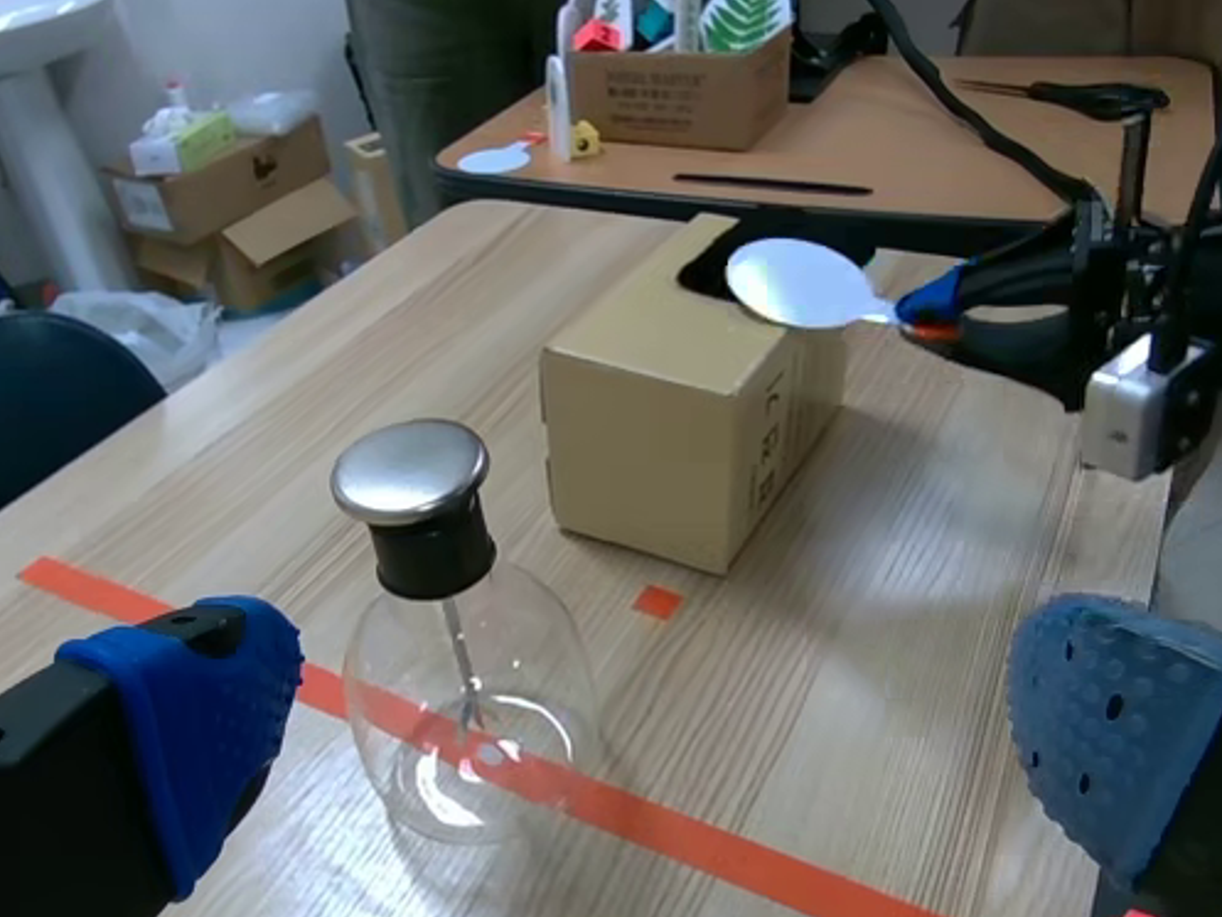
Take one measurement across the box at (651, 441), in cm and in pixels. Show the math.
Real span ≈ 14.6 cm
Edge pixels: (563, 526), (773, 326)
Apparent span = √((773 − 563)² + (526 − 326)²) = 290 px
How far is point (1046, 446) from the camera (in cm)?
53.7
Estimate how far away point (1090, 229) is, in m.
0.392
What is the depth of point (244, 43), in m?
2.232
